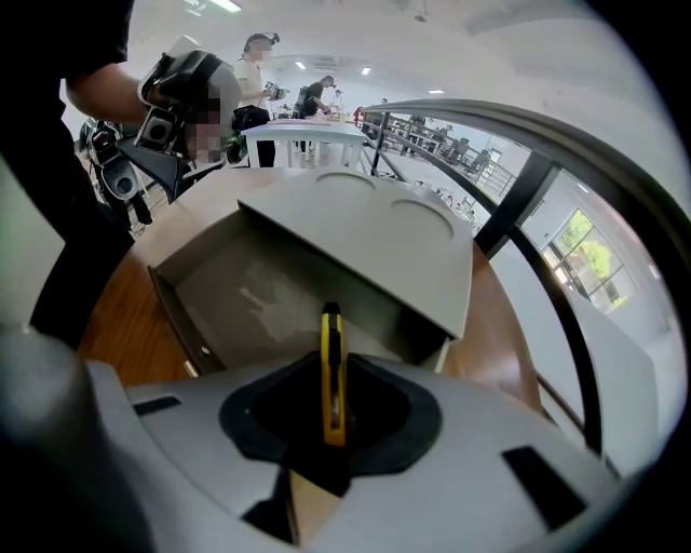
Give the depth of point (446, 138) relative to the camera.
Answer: I'd estimate 3544mm.
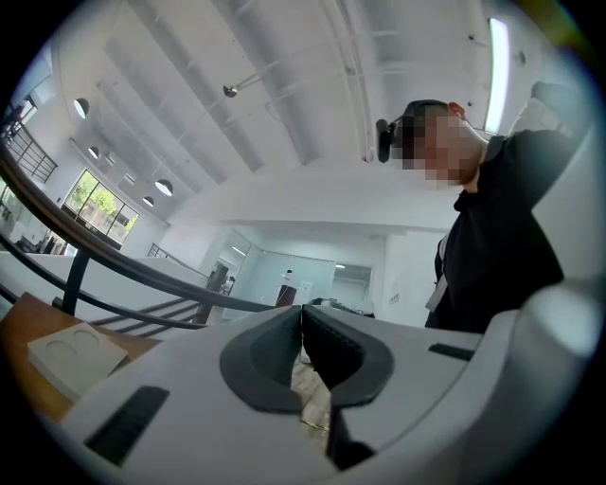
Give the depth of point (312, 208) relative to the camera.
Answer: I'd estimate 2224mm.
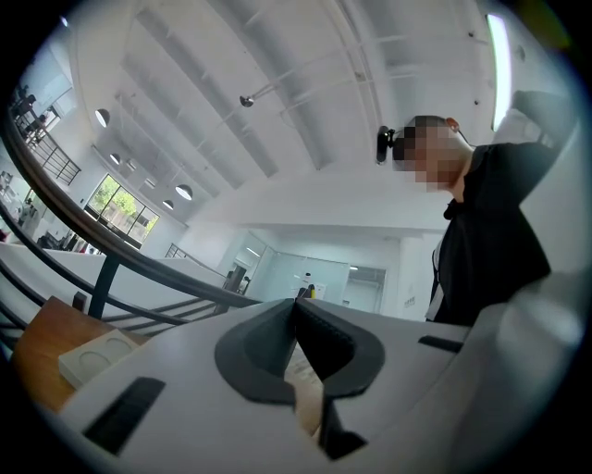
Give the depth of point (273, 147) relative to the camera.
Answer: I'd estimate 3129mm.
